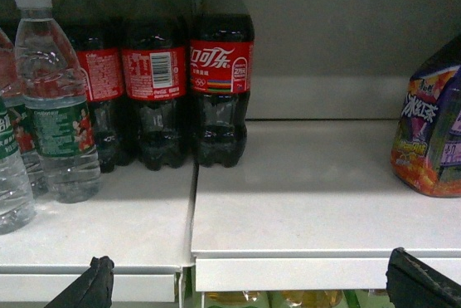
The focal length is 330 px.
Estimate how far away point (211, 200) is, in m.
0.38
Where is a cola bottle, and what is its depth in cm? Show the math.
Position in the image: (222, 36)
Opposite edges: (191, 73), (251, 75)
Span in the image = √((251 - 191)² + (75 - 73)²) = 60 px
Actual span ≈ 7.3 cm
Depth = focal length × actual span / span in the image = 330 × 7.3 / 60 = 40.1 cm
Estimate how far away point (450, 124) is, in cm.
34.2
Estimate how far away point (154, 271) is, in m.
0.31
